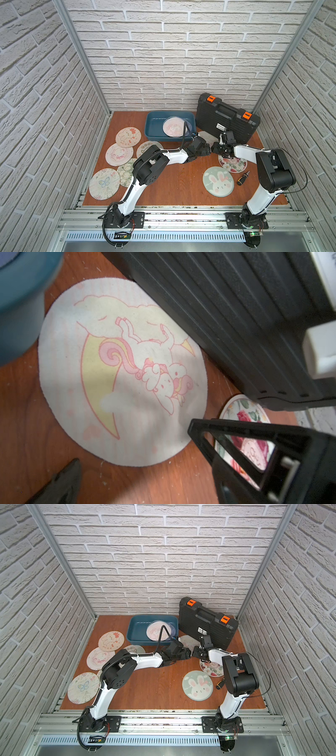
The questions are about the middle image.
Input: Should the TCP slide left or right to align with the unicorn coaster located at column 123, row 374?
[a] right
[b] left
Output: b
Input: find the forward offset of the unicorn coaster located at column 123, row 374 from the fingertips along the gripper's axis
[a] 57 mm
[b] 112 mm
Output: a
